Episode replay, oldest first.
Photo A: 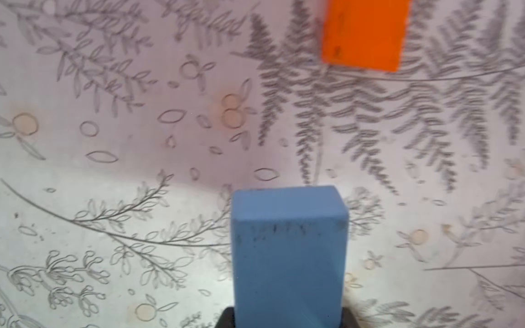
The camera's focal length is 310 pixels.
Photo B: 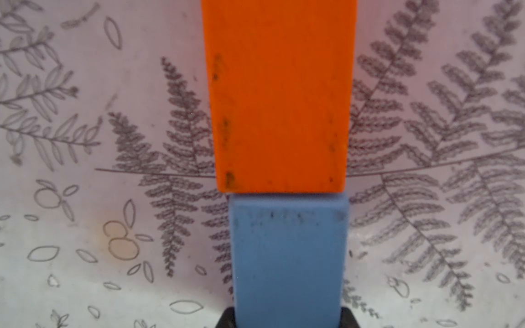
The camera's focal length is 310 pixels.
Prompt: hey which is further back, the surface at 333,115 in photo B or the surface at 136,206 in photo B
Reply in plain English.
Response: Looking at the surface at 333,115 in photo B and the surface at 136,206 in photo B, the one further back is the surface at 136,206 in photo B.

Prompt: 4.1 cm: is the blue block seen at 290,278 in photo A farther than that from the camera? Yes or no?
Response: yes

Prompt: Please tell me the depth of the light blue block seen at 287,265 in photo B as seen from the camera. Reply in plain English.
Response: Measured from the camera, the light blue block seen at 287,265 in photo B is 7.7 cm away.

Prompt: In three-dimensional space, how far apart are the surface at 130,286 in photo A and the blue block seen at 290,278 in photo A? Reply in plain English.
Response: The direct distance between the surface at 130,286 in photo A and the blue block seen at 290,278 in photo A works out to 9.4 cm.

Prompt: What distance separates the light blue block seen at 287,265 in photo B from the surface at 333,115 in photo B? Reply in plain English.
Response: The light blue block seen at 287,265 in photo B and the surface at 333,115 in photo B are 3.7 cm apart.

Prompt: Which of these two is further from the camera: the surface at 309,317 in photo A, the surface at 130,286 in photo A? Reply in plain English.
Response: Depth comparison of the surface at 309,317 in photo A and the surface at 130,286 in photo A: the farther is the surface at 130,286 in photo A.

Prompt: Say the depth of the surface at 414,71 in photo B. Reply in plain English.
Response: The depth of the surface at 414,71 in photo B is 6.8 cm.

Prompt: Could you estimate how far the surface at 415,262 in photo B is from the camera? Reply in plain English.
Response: From where the picture was taken, the surface at 415,262 in photo B is about 8.9 cm away.

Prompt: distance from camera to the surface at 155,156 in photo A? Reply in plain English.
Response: The range from the camera to the surface at 155,156 in photo A is 12.8 cm.

